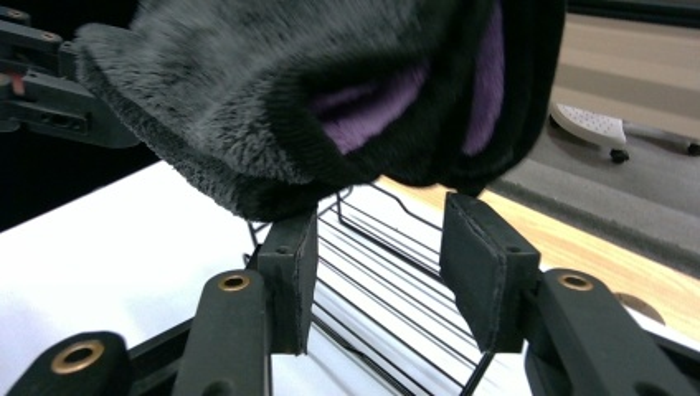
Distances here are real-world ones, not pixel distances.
The Euclidean distance from point x=659, y=301 to point x=162, y=71 measures 429 mm.
Point x=502, y=190 lies at roughly 1372 mm from the camera.
The estimated depth of point x=122, y=132 from the camera is 156 mm.
The Euclidean distance from point x=81, y=367 to point x=520, y=337 measures 79 mm.
The front-to-back separation from point x=81, y=367 back to point x=398, y=355 is 233 mm.
